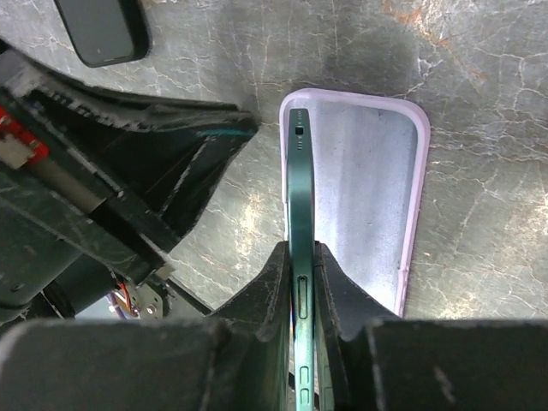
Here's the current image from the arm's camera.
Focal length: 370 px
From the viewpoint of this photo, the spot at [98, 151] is 15 centimetres away.
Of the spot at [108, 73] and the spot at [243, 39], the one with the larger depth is the spot at [108, 73].
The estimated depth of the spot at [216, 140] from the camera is 20 centimetres.
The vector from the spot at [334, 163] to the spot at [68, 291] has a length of 34 centimetres.
